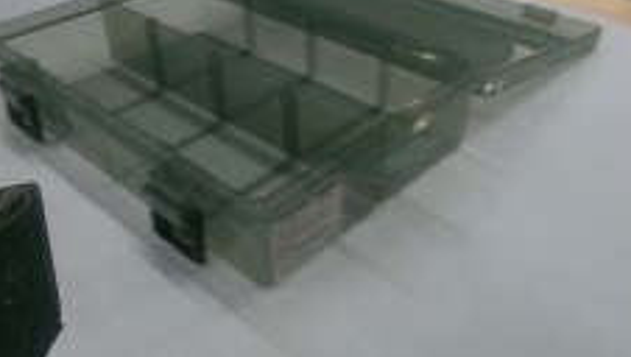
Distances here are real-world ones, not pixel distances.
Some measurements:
<question>how far away is point (361,324) from point (503,15)
Roughly is fine.</question>
<answer>Straight-line distance, point (503,15) to point (361,324): 10 inches.</answer>
<question>Tell me how far into the scene point (456,93) sits, measured from the camera. Roughly is fine.</question>
<answer>Relative to the camera, point (456,93) sits at a depth of 10 inches.</answer>
<question>Tell me which of point (62,112) and point (361,324) sits nearer to the lens.</question>
<answer>The nearer to the camera, of point (62,112) and point (361,324), is point (361,324).</answer>
<question>Estimate depth: point (503,15). Roughly is fine.</question>
<answer>The z-distance from the camera to point (503,15) is 15 inches.</answer>
<question>Which of these is closer to the viewer: point (221,294) or point (224,160)?</question>
<answer>The nearer to the camera, of point (221,294) and point (224,160), is point (221,294).</answer>
<question>What is the depth value of point (381,269)? Roughly is fine.</question>
<answer>Point (381,269) has a depth from the camera of 9 inches.</answer>
